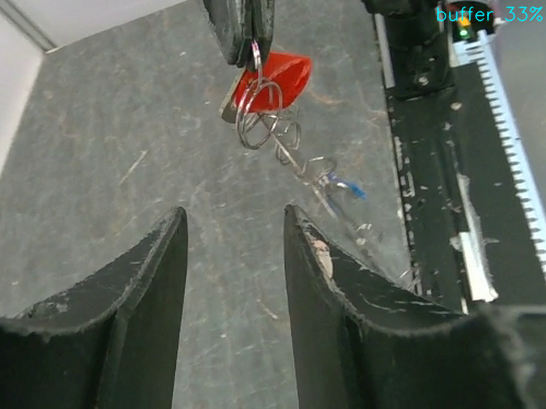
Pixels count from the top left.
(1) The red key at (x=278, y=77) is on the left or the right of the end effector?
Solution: right
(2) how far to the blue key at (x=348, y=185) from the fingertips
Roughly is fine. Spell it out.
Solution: four hundred thirty-nine millimetres
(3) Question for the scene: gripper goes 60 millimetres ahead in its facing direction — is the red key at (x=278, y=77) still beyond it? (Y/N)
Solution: N
